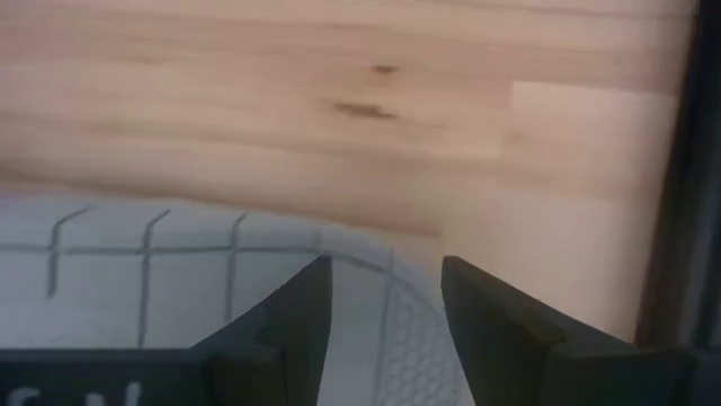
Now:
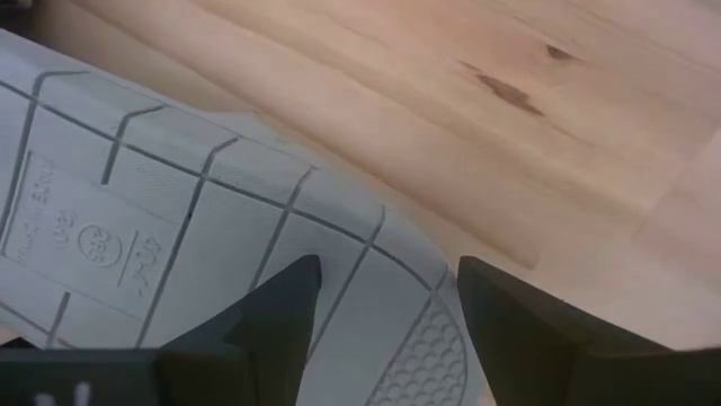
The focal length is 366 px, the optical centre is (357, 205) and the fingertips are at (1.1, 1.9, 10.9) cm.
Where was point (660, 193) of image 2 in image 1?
[498, 140]
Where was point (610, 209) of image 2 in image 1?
[471, 167]
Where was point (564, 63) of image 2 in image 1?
[394, 74]
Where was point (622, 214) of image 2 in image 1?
[481, 169]
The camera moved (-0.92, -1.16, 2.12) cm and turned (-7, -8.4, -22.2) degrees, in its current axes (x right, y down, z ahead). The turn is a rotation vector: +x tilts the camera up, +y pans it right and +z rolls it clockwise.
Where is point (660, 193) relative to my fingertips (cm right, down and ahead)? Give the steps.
Same point in image 1: (498, 140)
Lens distortion: small
Corrected for the turn = (498, 140) rotated by (7, 8.4, 22.2) degrees = (591, 163)
Parallax in x = 591 - 660 = -69 px
Pixels from centre = 591 - 357 = 234 px
Depth = (focal length * move right - pixels from centre * move ahead) / parallax = (366 * (-0.92) - 234 * 2.12) / (-69) = (-336.72 - 496.08) / (-69) = -832.8 / (-69) = 12.1 cm
Right of the camera ~ 10.2 cm
Down from the camera ~ -0.4 cm
From the fingertips = (right, down, depth) - fingertips = (10.2, -0.4, 12.1) - (1.1, 1.9, 10.9) = (9.1, -2.3, 1.2) cm
Between the fingers? no
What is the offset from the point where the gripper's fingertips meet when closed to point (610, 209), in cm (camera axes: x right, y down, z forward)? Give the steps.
Same point in image 1: (471, 167)
Lens distortion: small
Corrected for the turn = (471, 167) rotated by (7, 8.4, 22.2) degrees = (549, 179)
Parallax in x = 549 - 610 = -61 px
Pixels from centre = 549 - 357 = 192 px
Depth = (focal length * move right - pixels from centre * move ahead) / parallax = (366 * (-0.92) - 192 * 2.12) / (-61) = (-336.72 - 407.04) / (-61) = -743.76 / (-61) = 12.2 cm
Right of the camera ~ 8.6 cm
Down from the camera ~ 0.1 cm
From the fingertips = (right, down, depth) - fingertips = (8.6, 0.1, 12.2) - (1.1, 1.9, 10.9) = (7.5, -1.8, 1.3) cm
Between the fingers? no
